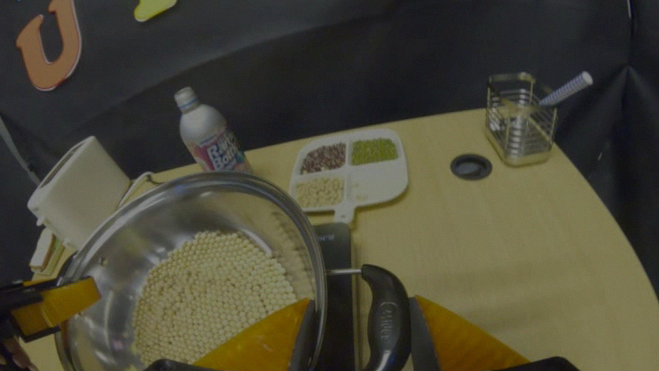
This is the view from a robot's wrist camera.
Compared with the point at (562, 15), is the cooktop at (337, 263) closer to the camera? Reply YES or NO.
YES
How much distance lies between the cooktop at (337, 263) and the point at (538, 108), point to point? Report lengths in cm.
Around 29.1 centimeters
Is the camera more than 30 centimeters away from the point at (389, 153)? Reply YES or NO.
YES
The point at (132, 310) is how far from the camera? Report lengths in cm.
Around 21.8 centimeters
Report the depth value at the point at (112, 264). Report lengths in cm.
Around 22.5 centimeters
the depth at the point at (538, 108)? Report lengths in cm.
Around 26.8 centimeters
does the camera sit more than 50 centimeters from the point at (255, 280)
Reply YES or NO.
NO
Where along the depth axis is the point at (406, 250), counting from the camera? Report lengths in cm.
Around 28.5 centimeters
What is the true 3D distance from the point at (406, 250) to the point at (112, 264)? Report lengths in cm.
Around 30.0 centimeters
